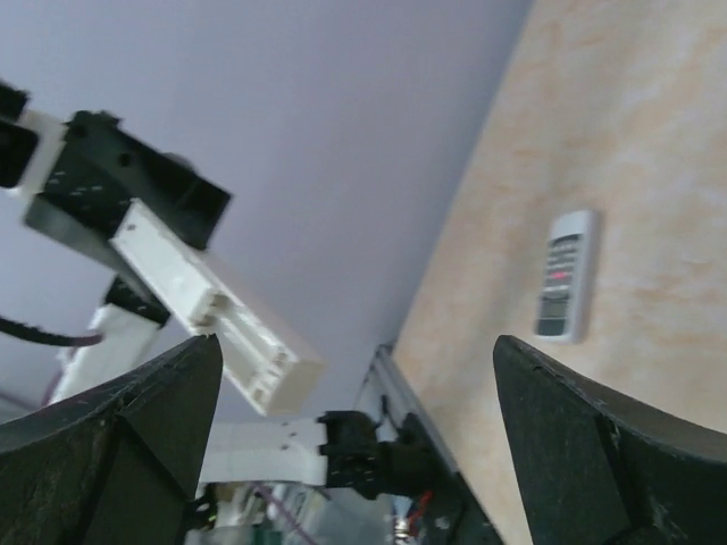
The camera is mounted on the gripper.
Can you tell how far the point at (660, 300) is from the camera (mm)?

387 mm

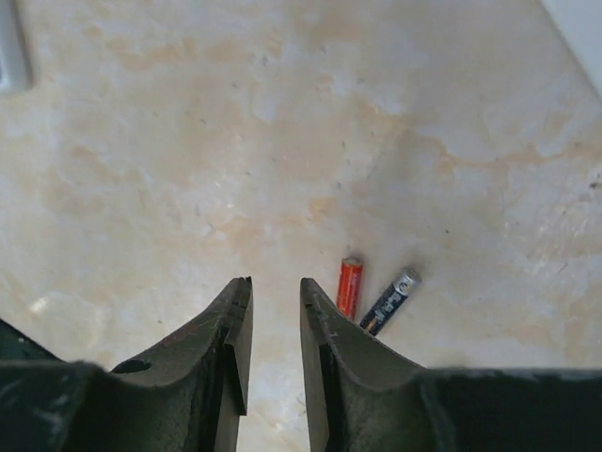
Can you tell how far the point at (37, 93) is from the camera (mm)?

246 mm

